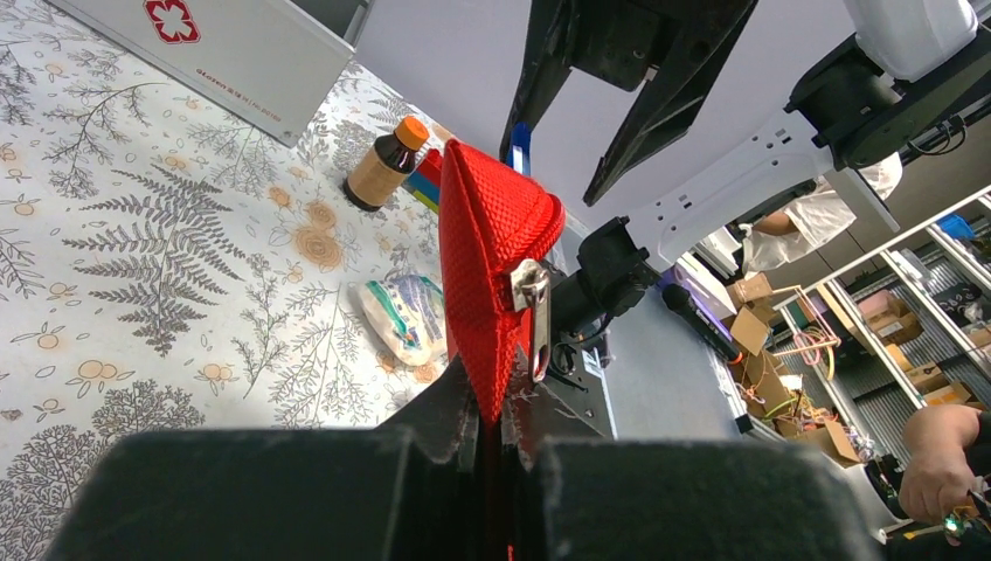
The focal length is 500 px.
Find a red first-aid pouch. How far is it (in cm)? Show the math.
Pixel: (500, 213)
Edges: (491, 424), (504, 165)
Apparent size = √((504 − 491)² + (424 − 165)²) = 259 px
Real size ≈ 5.2 cm
Distance = focal length × real size ÷ apparent size = 500 × 5.2 ÷ 259 = 10.0 cm
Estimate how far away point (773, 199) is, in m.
1.481
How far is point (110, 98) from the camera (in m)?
0.374
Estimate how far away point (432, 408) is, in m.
0.090
